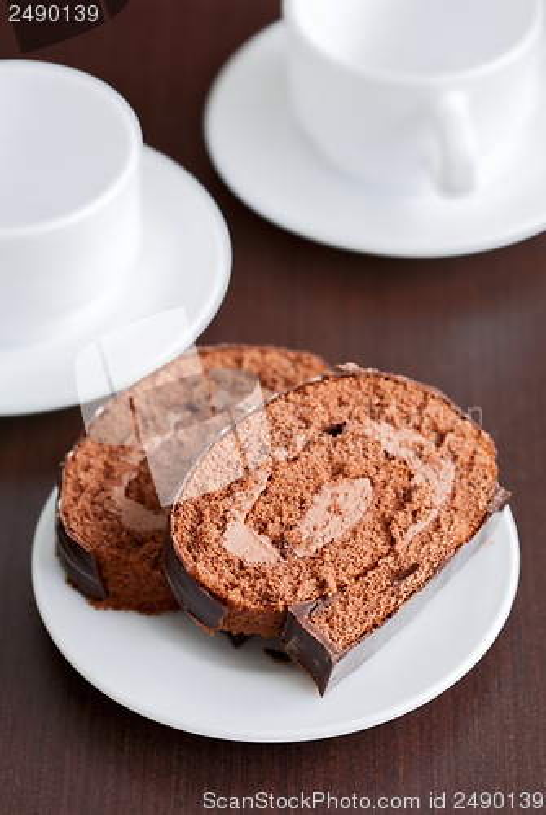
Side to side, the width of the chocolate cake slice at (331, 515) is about ten centimetres.
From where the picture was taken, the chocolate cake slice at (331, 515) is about fifty-eight centimetres away.
